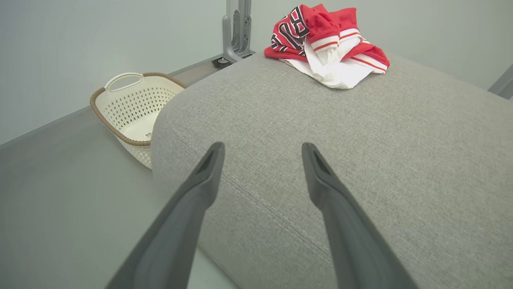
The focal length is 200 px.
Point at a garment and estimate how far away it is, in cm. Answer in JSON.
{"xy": [319, 43], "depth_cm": 28.1}
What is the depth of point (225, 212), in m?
0.203
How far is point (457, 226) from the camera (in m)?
0.160
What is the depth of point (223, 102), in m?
0.259
